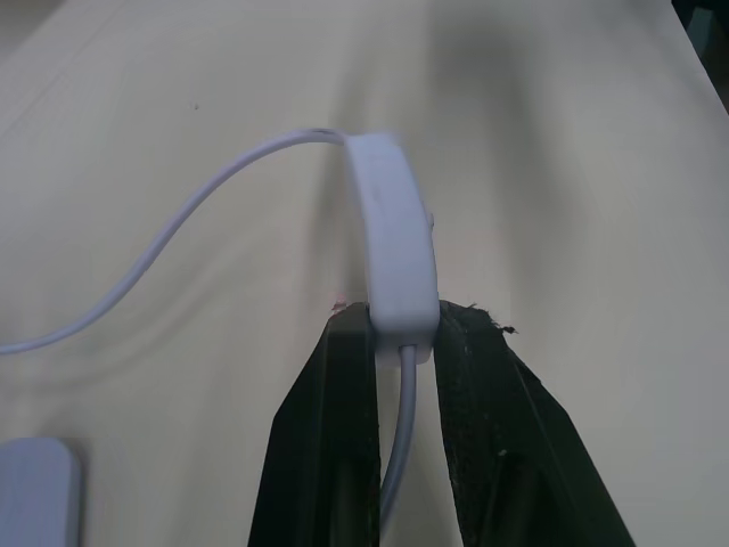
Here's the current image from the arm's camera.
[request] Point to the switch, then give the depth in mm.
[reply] (392, 244), 88 millimeters
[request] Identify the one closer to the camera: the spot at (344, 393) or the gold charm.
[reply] I don't see a gold charm.
